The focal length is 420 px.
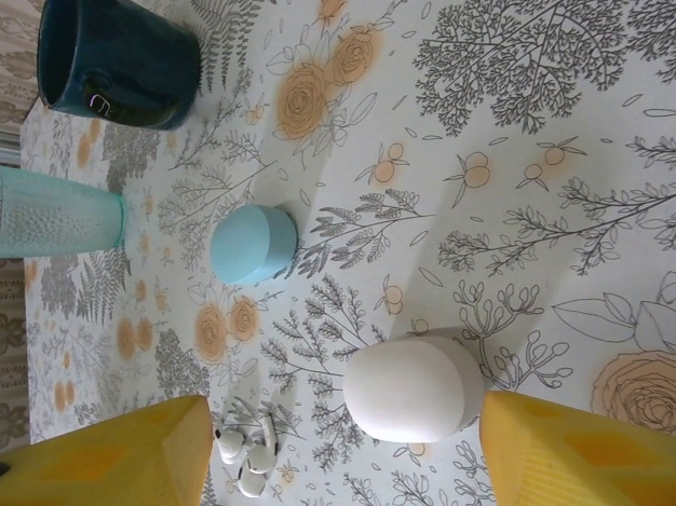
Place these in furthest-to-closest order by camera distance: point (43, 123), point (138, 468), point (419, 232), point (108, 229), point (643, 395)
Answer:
point (43, 123)
point (108, 229)
point (419, 232)
point (643, 395)
point (138, 468)

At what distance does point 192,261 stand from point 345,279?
154mm

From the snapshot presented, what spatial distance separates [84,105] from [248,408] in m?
0.23

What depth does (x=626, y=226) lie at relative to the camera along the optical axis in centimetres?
14.0

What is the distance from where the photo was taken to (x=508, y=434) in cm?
8.0

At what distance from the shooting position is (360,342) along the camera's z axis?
0.703 ft

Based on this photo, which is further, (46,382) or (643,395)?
(46,382)

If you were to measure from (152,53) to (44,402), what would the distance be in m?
0.52

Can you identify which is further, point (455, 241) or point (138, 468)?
point (455, 241)

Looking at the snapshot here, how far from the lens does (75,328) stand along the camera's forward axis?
495 millimetres

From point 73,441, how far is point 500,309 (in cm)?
14.7

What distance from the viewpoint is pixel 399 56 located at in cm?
20.3

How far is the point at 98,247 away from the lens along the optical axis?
39.9cm

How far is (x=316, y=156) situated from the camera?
0.782ft

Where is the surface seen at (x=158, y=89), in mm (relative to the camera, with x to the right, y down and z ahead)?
(-127, -116, 297)

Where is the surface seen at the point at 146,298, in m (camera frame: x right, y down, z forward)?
(-0.170, 0.040, 0.374)

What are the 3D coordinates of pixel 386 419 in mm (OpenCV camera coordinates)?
(20, 68, 171)

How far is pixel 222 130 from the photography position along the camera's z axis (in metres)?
0.30

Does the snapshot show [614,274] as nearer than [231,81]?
Yes

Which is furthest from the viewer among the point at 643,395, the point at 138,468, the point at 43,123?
the point at 43,123

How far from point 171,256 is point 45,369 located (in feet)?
1.23

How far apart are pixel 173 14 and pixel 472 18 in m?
0.28

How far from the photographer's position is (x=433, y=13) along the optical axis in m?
0.19
